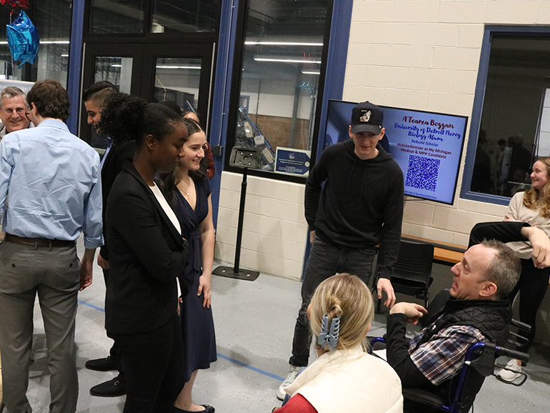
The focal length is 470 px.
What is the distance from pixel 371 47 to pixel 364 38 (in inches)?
4.6

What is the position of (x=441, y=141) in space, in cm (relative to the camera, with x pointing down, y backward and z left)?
(-52, -383, -135)

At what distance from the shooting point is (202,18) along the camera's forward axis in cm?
527

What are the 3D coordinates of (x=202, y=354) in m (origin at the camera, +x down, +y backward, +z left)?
(0.72, -2.31, 0.35)

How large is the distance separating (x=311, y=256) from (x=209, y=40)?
3289 millimetres

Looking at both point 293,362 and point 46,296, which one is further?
point 293,362

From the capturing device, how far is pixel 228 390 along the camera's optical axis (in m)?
2.64

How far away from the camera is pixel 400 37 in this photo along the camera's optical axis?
163 inches

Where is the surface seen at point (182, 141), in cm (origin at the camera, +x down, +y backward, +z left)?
(-22, -159, 31)

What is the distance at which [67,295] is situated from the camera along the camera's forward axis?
2086mm

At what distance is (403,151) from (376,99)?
599mm

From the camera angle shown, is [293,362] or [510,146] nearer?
[293,362]

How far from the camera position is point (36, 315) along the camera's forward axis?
3393mm

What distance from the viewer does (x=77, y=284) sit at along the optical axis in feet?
6.98

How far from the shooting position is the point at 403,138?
13.1 feet

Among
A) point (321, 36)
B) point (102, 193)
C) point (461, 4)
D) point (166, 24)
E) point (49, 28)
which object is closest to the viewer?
point (102, 193)

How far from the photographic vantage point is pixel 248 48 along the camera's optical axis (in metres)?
4.94

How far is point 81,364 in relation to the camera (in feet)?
9.07

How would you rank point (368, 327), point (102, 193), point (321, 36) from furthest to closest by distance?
point (321, 36)
point (102, 193)
point (368, 327)

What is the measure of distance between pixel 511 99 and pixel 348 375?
3.49 m

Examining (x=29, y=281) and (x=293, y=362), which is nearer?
(x=29, y=281)

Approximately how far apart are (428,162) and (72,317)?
2.94 m

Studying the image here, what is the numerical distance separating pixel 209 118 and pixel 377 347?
3623 millimetres
